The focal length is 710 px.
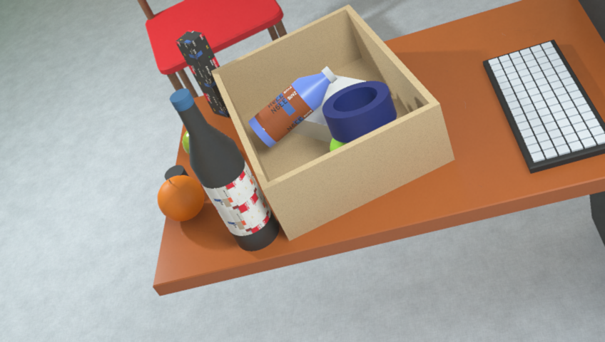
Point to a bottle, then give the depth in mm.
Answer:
[291,107], 1253 mm

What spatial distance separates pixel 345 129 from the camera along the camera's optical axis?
1130 millimetres

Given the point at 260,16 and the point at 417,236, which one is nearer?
the point at 417,236

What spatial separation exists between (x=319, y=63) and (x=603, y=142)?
587 mm

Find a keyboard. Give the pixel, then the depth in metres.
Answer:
(546, 107), 1.146 metres

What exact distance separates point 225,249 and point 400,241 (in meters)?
0.922

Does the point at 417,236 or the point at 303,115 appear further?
the point at 417,236

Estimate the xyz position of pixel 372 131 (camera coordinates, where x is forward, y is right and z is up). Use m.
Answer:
(1.082, 0.108, 0.061)

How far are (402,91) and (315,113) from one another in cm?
16.2

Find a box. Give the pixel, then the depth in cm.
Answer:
[202,68], 138.0 cm

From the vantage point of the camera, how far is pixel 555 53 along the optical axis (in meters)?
1.235

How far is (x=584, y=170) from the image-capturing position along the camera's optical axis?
3.428ft

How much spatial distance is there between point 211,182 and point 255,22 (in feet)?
4.230

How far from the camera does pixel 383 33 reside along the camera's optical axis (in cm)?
281.0

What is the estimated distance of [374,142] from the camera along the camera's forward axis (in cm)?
108.0

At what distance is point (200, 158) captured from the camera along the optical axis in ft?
3.387

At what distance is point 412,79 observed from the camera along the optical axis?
44.97 inches

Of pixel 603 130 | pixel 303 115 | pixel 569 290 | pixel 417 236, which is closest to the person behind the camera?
pixel 603 130

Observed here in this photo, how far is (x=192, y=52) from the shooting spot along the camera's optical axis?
1.354 m

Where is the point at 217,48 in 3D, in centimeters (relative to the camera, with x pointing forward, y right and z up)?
(223.8, -27.0, 38.7)
